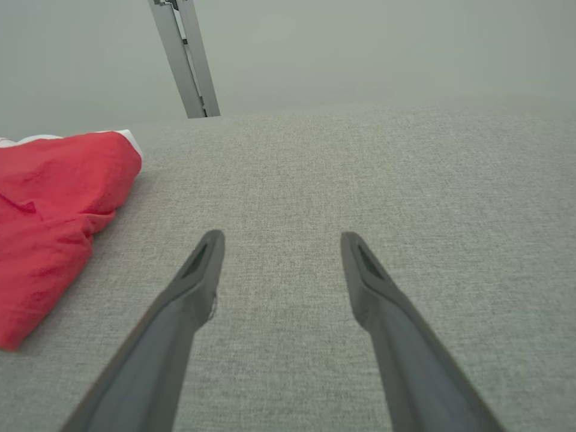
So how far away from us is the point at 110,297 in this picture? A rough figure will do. Roughly 165 millimetres.
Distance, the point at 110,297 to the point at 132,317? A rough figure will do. Roughly 22 millimetres.
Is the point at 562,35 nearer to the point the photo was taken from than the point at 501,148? Nope.
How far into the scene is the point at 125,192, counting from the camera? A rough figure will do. Roughly 213 millimetres.
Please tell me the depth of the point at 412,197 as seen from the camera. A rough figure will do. Roughly 210 millimetres.
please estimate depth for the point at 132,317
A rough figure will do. Roughly 156 millimetres.
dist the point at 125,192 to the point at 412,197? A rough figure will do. Roughly 207 millimetres.
